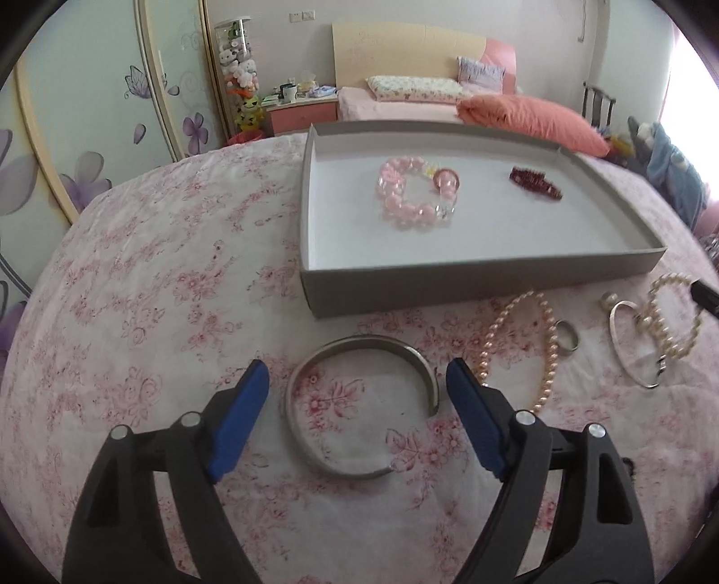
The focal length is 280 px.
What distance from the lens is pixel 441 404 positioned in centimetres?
11.3

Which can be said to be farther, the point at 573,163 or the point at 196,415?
the point at 573,163

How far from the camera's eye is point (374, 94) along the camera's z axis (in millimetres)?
1465

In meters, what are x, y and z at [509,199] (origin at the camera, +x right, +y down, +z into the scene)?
(0.135, -0.084, 0.209)

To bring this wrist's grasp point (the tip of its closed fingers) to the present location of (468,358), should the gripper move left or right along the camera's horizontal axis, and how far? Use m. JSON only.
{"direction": "right", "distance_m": 0.054}

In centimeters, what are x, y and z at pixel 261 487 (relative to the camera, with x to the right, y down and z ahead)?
(-4.1, 8.2, 9.0)

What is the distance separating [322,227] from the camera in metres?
0.183

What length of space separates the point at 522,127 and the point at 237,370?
1.248 metres

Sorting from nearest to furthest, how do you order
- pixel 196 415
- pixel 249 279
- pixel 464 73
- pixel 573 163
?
pixel 196 415 → pixel 249 279 → pixel 573 163 → pixel 464 73

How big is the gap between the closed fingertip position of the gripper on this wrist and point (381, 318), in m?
0.027

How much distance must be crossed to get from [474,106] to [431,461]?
59.54 inches

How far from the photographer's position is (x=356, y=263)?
163 millimetres

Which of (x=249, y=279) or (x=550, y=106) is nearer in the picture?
(x=249, y=279)

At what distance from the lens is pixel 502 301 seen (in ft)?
0.479

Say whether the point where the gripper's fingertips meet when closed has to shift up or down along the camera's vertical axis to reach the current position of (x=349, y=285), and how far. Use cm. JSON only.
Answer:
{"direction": "up", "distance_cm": 3.8}

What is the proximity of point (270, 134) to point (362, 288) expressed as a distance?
1984mm

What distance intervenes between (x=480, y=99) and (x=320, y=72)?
120.1 cm

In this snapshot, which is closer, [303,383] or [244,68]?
[303,383]

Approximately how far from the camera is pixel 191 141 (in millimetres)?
1202

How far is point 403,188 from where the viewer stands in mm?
205

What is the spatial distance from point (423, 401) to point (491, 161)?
264 mm

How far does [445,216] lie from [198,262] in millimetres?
180

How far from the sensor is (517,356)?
0.410 ft

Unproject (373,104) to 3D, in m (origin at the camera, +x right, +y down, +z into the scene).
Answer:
(0.085, -1.085, 1.320)

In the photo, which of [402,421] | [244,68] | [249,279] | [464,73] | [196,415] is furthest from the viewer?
[464,73]

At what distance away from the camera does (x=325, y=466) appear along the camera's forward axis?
0.321ft

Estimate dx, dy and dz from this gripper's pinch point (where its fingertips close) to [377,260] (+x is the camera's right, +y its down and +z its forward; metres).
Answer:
(0.011, -0.054, 0.034)
